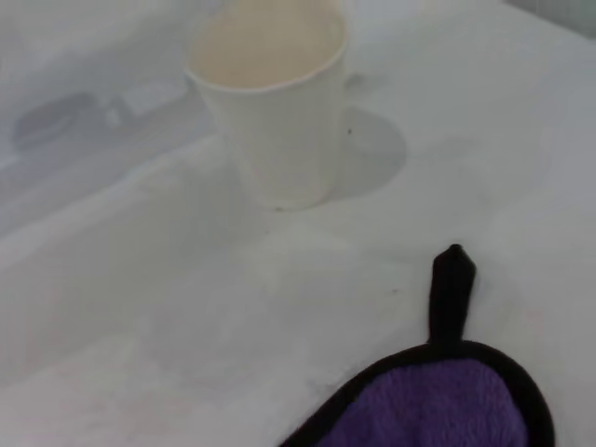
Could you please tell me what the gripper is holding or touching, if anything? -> No gripper fingers are in view, so I can't see it holding or touching anything.
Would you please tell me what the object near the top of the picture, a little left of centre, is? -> It is a plain cup that looks like a disposable paper one.
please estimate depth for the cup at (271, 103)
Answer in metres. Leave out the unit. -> 0.259
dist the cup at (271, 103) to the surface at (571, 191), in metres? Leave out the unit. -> 0.179
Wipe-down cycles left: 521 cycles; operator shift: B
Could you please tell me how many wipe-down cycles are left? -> 521 cycles
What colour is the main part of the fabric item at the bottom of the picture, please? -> Purple
